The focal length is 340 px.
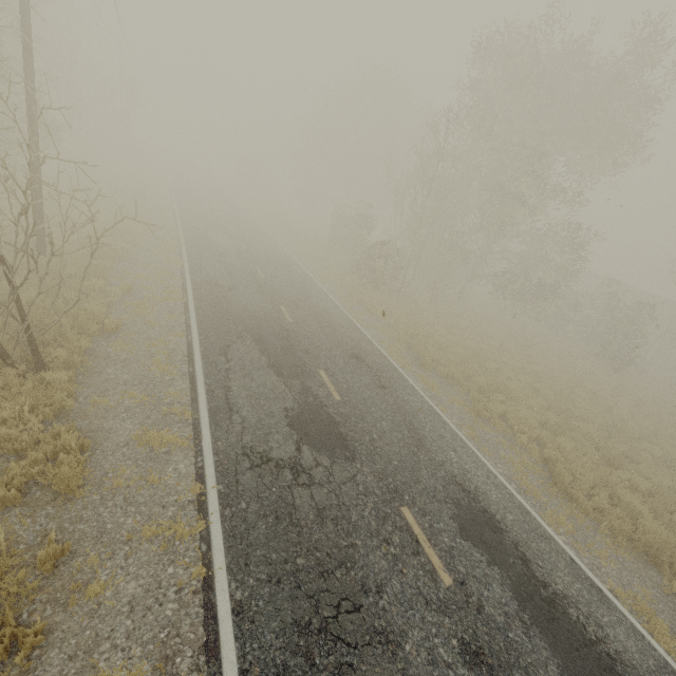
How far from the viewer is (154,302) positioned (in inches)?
477

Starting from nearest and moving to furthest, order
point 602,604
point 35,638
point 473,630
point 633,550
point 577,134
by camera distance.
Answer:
point 35,638 < point 473,630 < point 602,604 < point 633,550 < point 577,134

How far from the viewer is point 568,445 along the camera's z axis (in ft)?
36.1

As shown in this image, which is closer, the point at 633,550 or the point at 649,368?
the point at 633,550

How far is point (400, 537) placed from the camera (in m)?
6.33

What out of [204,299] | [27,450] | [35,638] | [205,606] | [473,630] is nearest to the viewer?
[35,638]

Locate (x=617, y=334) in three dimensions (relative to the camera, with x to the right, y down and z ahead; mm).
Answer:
(18481, -245, 22359)

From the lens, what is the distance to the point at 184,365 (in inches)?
367

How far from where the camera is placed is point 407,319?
58.8 ft

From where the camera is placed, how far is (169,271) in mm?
14844

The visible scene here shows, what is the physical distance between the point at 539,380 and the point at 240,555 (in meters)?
16.0

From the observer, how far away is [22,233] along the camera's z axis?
42.1ft

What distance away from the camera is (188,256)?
17.2 m

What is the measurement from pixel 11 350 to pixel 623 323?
29.6m

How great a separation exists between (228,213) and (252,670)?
3188cm

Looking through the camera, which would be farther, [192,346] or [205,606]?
[192,346]

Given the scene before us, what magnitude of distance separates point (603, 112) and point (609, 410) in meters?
16.1

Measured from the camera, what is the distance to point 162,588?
15.6 feet

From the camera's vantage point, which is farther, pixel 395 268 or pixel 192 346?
pixel 395 268

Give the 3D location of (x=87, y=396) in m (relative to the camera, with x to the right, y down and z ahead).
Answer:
(-5.49, 1.28, 7.39)

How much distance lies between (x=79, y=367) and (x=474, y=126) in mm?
22549
